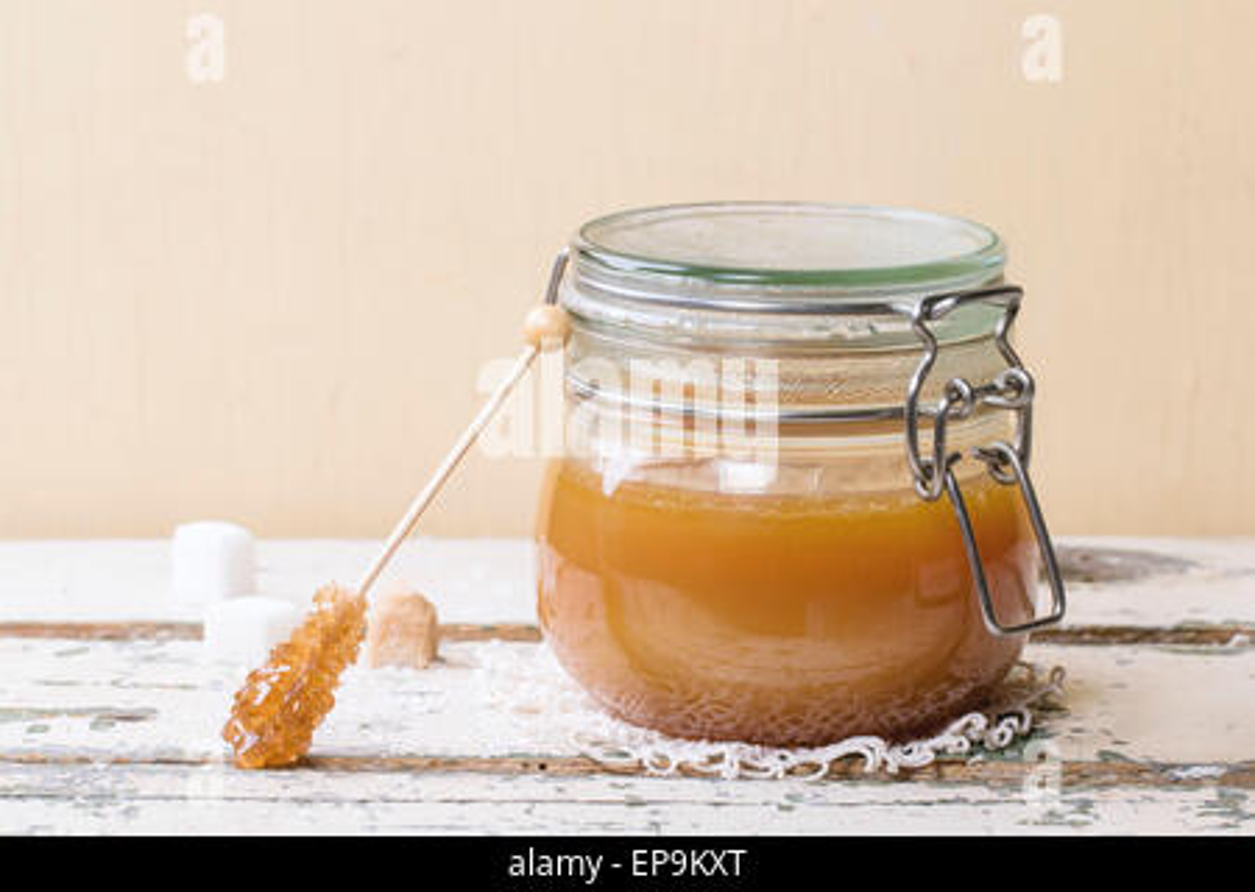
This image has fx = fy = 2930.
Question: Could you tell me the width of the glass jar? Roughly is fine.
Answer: 103 mm.

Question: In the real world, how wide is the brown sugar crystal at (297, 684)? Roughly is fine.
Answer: 15 mm.

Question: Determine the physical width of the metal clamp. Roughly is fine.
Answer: 24 mm.

